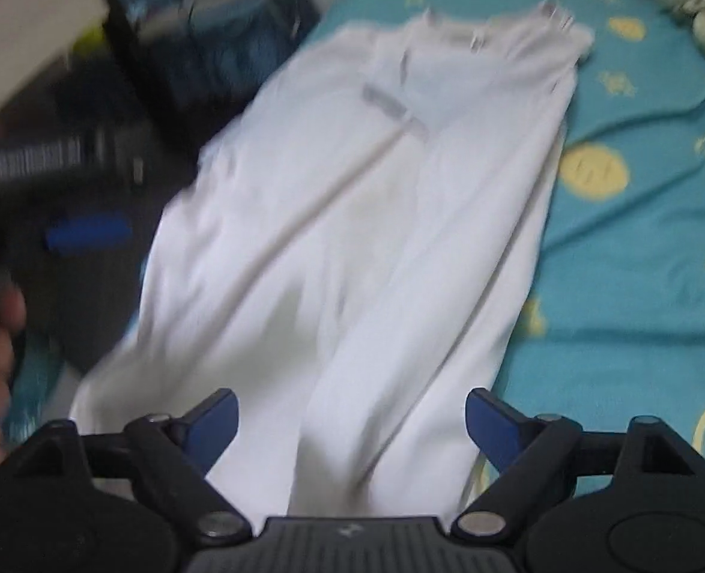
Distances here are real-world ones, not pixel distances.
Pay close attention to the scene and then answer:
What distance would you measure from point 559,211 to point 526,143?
5.9 cm

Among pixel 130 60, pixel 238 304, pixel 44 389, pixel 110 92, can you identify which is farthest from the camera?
pixel 110 92

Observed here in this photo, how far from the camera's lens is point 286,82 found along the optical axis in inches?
21.92

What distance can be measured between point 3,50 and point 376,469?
71.2cm

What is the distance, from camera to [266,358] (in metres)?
0.30

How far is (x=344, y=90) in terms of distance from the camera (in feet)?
1.60

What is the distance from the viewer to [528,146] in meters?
0.31

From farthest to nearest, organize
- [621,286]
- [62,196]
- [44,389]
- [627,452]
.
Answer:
1. [44,389]
2. [621,286]
3. [62,196]
4. [627,452]

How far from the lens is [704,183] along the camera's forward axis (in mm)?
324

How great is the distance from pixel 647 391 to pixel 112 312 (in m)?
1.06

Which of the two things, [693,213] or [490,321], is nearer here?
[490,321]

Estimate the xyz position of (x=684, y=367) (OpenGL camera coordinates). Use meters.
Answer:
(0.215, -0.052, -0.228)

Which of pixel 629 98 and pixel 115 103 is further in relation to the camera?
pixel 115 103

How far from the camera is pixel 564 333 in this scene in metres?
0.26

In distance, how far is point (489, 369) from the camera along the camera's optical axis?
0.24 metres

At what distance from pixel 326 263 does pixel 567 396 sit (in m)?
0.19

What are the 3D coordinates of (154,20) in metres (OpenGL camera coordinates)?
(-0.516, 0.692, -0.929)

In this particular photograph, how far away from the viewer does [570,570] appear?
4.5 centimetres

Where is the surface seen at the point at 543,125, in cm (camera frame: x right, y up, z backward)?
(16.1, 13.6, -33.5)

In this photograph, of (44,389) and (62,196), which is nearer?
(62,196)

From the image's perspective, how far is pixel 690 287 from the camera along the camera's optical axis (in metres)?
0.26

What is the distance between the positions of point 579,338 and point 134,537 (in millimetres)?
270

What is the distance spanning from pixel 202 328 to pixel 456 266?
18.8cm
